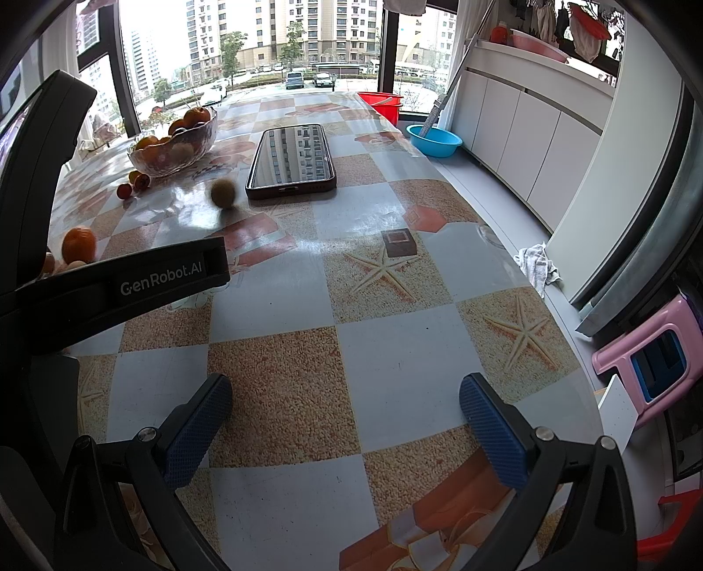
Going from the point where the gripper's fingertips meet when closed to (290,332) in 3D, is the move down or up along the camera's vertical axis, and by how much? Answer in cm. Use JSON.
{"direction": "up", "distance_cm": 2.1}

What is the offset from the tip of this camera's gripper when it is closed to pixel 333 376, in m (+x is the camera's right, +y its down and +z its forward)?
(-0.006, -0.003, -0.012)

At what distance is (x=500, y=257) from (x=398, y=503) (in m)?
0.16

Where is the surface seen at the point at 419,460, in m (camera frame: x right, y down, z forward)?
(0.030, 0.064, 0.092)

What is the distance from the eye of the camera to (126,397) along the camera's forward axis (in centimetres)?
10.2

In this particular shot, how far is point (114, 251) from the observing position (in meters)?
0.17

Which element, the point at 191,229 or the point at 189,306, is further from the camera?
the point at 191,229

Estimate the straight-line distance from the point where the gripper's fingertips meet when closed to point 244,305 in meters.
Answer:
0.07

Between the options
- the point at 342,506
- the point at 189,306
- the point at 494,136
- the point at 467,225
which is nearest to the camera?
the point at 342,506

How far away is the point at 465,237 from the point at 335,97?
0.43m

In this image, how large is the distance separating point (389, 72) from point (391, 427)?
6.304ft

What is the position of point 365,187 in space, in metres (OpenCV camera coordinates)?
(0.017, -0.092, 0.207)

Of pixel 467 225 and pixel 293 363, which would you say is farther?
pixel 467 225

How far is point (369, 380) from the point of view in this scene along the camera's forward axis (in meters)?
0.12

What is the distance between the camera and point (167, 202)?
20.5cm

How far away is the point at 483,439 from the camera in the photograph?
0.08m

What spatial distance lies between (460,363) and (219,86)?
360.0 centimetres

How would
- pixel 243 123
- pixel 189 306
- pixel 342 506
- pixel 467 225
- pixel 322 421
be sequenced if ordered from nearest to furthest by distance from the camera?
pixel 342 506 → pixel 322 421 → pixel 189 306 → pixel 467 225 → pixel 243 123

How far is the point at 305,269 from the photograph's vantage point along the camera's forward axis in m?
0.15

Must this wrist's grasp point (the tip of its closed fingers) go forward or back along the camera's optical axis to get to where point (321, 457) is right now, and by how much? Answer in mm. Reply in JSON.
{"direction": "back", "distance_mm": 34}

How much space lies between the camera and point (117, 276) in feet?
0.20

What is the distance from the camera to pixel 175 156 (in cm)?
22.3

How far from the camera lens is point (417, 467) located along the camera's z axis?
0.296 feet

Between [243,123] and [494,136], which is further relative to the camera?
[494,136]

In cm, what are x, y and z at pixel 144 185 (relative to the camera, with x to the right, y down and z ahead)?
(-22.7, -13.1, 22.5)

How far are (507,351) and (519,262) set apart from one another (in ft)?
3.40

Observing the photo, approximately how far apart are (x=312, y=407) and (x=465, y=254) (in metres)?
0.13
